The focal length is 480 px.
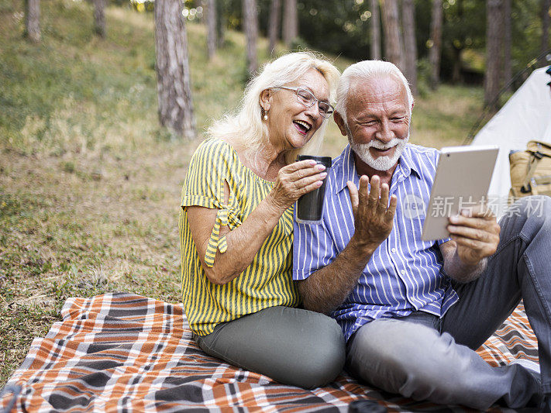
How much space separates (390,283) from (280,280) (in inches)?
21.3

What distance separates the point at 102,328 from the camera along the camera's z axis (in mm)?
2861

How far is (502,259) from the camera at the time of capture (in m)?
2.25

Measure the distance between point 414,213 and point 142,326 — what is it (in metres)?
1.74

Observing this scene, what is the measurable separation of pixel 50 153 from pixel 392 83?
5141 mm

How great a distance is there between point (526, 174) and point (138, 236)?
338 centimetres

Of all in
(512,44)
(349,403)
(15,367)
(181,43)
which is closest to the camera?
(349,403)

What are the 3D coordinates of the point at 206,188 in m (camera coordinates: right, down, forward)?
(-0.32, -0.08, 2.20)

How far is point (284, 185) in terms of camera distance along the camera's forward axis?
2.01m

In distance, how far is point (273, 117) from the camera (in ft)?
7.97

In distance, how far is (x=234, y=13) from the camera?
1073 inches

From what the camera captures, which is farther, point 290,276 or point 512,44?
point 512,44

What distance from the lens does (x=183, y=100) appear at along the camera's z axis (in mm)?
7707

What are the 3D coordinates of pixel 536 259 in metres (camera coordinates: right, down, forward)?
(1.13, 0.23, 2.11)

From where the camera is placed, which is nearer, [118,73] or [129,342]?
[129,342]

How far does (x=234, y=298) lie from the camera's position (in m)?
2.31

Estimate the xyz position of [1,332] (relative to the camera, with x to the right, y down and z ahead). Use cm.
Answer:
(-160, 73, 276)

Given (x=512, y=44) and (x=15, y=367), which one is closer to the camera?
(x=15, y=367)

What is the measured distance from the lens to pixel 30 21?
11.5 m

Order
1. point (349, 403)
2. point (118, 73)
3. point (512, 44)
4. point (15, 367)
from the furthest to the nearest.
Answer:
point (512, 44) > point (118, 73) > point (15, 367) > point (349, 403)

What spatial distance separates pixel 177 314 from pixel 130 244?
4.64 ft

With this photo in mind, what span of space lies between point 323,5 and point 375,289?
26.3 metres

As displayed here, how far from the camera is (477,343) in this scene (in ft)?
7.90
